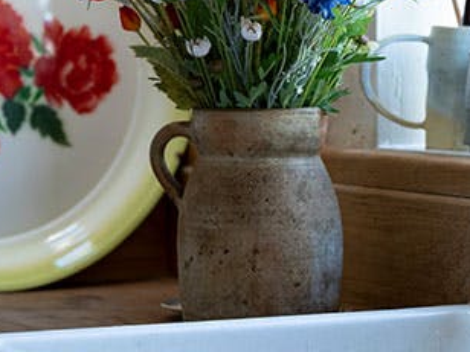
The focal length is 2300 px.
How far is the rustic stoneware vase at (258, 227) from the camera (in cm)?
237.8
